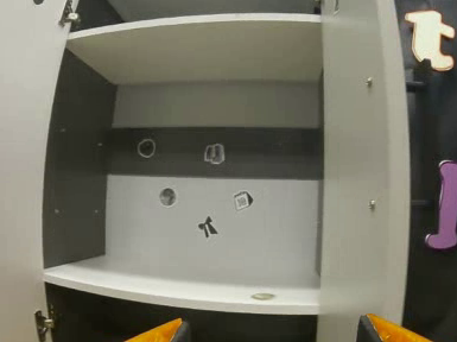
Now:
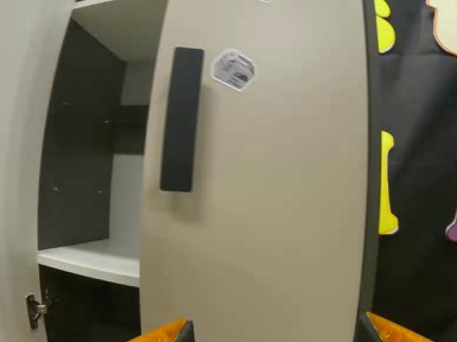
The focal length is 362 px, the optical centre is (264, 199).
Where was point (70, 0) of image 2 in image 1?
[64, 31]
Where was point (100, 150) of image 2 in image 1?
[94, 171]
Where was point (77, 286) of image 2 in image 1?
[80, 302]
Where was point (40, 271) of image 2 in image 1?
[46, 288]
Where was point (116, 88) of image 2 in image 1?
[109, 111]
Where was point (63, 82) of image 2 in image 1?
[60, 108]
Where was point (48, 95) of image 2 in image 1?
[47, 121]
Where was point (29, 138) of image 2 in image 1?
[31, 163]
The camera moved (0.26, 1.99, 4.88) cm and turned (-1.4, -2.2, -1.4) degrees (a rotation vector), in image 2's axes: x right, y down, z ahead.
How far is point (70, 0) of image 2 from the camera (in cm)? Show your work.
Same point in image 1: (64, 31)
Lens distortion: too large to triangulate
Estimated depth ~ 46.7 cm
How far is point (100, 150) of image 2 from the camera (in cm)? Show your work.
Same point in image 1: (94, 171)
Lens distortion: too large to triangulate
Estimated depth ~ 69.5 cm
